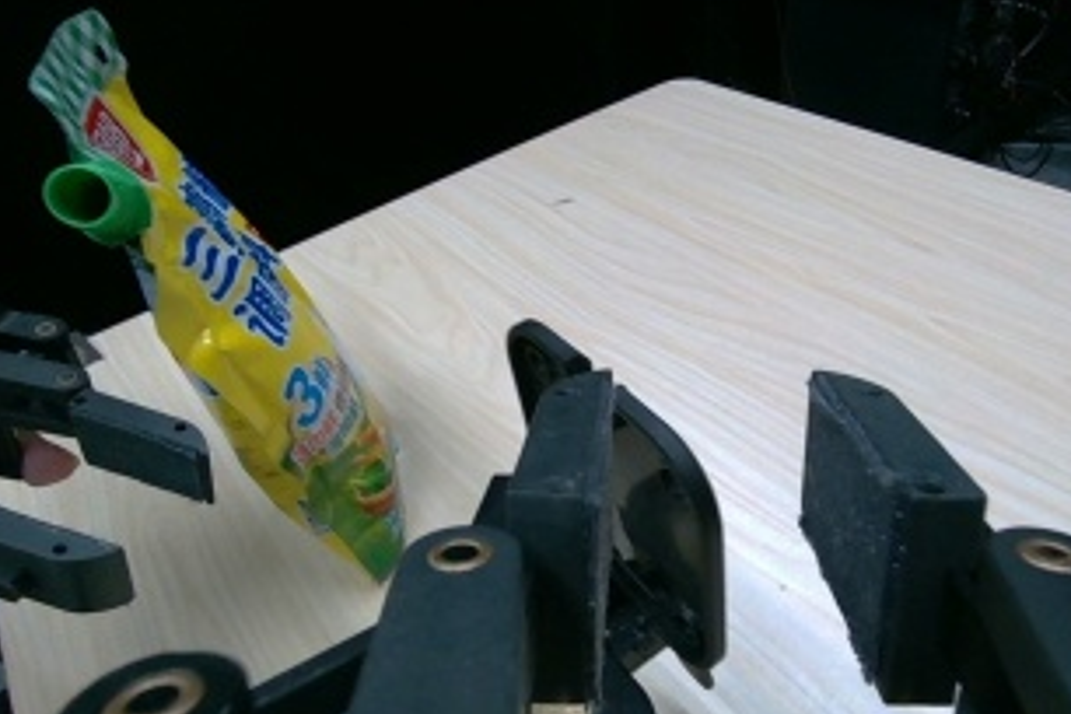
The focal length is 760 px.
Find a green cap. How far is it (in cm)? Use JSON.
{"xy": [92, 194], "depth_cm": 19.9}
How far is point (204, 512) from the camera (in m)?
0.36
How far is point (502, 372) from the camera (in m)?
0.41
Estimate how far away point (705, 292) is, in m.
0.45
